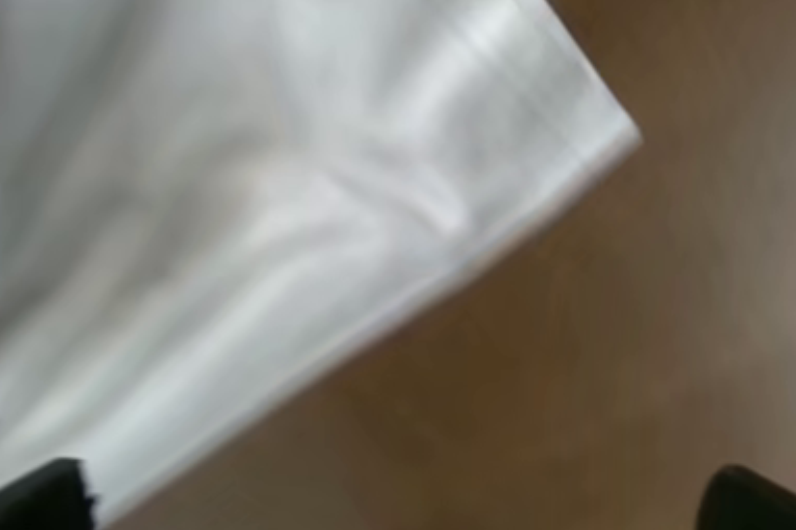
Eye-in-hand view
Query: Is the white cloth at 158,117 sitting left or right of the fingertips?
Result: Hmm, left.
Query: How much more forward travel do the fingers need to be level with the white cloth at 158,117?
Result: Roughly 17.3 centimeters ahead of the tips.
